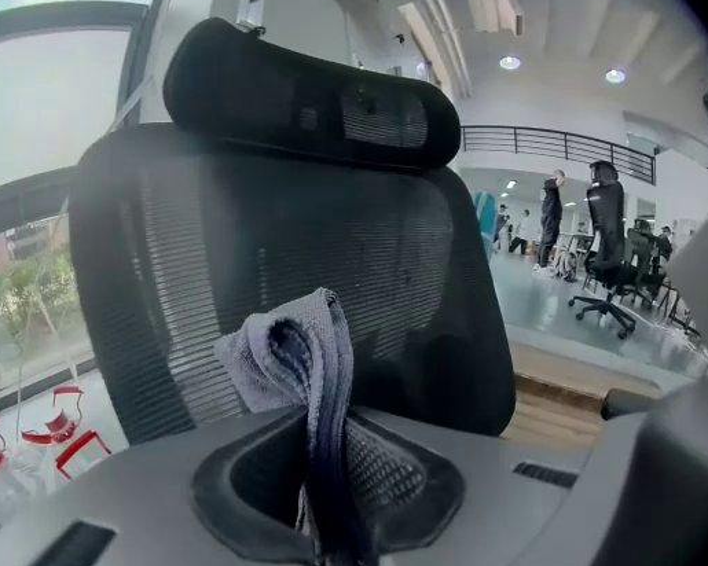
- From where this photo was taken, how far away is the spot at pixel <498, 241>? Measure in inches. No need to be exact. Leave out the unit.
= 227
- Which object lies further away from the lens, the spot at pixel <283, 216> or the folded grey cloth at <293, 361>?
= spot at pixel <283, 216>
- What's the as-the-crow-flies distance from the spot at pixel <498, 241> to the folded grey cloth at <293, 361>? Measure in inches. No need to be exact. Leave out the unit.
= 285
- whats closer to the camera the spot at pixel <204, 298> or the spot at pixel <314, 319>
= spot at pixel <314, 319>
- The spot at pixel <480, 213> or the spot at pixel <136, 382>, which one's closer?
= spot at pixel <136, 382>
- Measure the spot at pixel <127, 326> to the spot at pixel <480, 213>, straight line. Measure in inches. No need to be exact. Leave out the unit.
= 102
